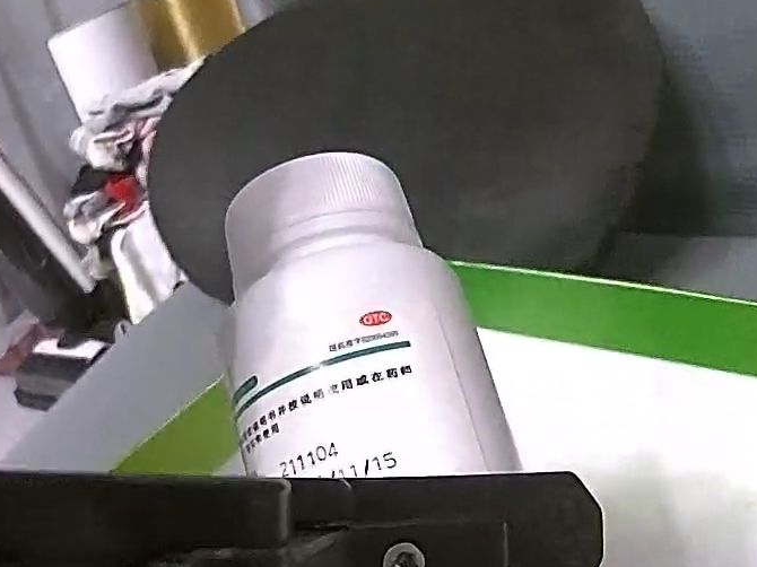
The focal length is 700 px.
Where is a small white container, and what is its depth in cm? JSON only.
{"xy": [353, 352], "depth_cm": 10.1}
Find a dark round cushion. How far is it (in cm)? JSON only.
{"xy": [504, 72], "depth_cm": 37.3}
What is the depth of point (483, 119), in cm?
37.3
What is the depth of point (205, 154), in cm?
48.4
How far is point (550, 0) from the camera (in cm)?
37.4
